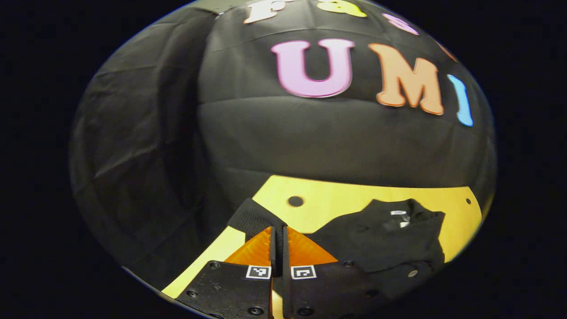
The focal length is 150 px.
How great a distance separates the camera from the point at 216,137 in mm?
622

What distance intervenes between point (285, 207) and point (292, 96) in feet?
1.37

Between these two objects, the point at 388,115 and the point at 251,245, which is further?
the point at 388,115

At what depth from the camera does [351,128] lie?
1.461 ft

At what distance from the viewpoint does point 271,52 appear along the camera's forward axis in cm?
42.0

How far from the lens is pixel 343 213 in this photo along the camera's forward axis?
1.138 feet

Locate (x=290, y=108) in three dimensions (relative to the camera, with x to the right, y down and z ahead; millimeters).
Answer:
(26, -207, 487)

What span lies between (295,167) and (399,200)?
16.86 inches

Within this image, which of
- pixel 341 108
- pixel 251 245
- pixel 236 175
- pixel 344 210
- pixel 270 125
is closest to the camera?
pixel 251 245

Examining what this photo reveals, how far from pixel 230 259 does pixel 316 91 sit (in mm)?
525

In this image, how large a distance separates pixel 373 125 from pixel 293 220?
1.398ft

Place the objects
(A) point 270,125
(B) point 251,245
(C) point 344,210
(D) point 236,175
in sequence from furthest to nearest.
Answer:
(D) point 236,175, (A) point 270,125, (C) point 344,210, (B) point 251,245

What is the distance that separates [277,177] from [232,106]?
38.5cm

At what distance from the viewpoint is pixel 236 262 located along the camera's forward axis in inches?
2.60

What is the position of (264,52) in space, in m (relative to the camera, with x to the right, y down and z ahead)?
(-0.076, -0.493, 0.427)

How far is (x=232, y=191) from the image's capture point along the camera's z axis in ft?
2.38

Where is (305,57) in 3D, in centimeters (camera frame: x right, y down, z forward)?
(8.4, -42.2, 39.4)

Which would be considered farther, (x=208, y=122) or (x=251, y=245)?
(x=208, y=122)

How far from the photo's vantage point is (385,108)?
374 mm

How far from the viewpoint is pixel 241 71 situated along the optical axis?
0.48 metres

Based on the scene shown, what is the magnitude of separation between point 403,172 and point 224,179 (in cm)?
83.7

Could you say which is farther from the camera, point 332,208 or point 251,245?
point 332,208

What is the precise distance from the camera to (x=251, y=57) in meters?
0.45
